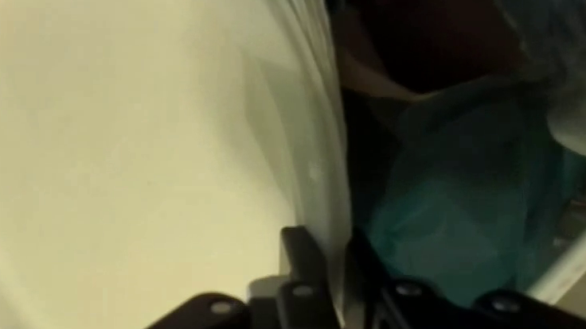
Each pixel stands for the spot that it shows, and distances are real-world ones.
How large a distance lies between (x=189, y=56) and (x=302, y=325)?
0.339 feet

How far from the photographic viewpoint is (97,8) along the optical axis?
189 millimetres

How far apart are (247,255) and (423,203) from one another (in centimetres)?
6.3

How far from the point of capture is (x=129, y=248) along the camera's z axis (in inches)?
8.73

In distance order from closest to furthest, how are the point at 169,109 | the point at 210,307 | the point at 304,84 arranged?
1. the point at 210,307
2. the point at 304,84
3. the point at 169,109

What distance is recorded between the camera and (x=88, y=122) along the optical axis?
212mm

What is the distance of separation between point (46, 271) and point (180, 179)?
8.6 cm

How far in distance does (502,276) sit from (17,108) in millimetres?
191

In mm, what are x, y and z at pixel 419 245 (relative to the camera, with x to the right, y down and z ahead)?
(43, 28, 207)

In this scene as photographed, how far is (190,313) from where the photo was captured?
0.375 feet

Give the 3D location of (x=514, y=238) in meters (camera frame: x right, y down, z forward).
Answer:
(0.075, 0.026, 0.210)

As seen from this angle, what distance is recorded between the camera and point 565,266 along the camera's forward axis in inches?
8.54

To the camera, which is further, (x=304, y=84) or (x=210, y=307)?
(x=304, y=84)

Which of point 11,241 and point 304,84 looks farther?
point 11,241

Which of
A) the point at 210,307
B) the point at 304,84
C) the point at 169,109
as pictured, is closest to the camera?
the point at 210,307

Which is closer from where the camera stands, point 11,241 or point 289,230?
point 289,230

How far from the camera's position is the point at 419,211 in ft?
0.673

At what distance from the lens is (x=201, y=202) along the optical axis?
20.2 centimetres

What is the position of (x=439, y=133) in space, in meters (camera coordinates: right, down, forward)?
(0.049, -0.010, 0.208)

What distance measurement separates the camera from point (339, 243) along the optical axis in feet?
0.536

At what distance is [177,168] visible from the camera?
0.203 meters

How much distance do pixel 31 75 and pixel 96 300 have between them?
9.5 centimetres

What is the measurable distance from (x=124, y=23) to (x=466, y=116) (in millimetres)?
119
